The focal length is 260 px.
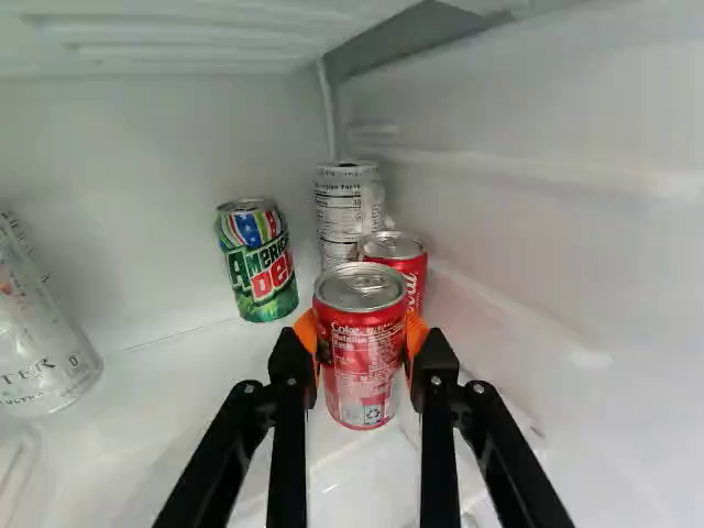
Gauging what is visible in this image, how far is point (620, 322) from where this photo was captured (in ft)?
0.388

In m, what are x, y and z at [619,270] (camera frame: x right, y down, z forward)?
(0.113, -0.003, 0.114)

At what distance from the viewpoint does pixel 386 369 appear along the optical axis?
0.454 ft

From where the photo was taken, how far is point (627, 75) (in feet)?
0.311

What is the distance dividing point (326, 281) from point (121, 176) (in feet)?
0.710

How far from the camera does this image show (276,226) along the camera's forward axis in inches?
9.63

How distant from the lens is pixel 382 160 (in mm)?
239

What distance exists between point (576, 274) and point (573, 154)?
0.187 ft

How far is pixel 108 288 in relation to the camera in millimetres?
238

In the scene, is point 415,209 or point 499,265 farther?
point 415,209

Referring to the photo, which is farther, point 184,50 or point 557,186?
point 184,50

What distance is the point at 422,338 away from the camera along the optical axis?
0.456 ft

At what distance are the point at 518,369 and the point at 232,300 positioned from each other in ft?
0.928

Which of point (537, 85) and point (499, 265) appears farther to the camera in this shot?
point (499, 265)

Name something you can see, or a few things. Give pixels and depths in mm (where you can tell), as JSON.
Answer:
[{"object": "clear bottle", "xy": [39, 329]}, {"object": "red can", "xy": [359, 370], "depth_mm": 135}, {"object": "green can", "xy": [259, 260], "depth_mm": 243}]

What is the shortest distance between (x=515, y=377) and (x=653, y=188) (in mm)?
129

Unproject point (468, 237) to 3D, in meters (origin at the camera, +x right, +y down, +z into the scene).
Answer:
(0.072, -0.028, 0.181)

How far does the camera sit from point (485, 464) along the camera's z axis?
0.345 ft
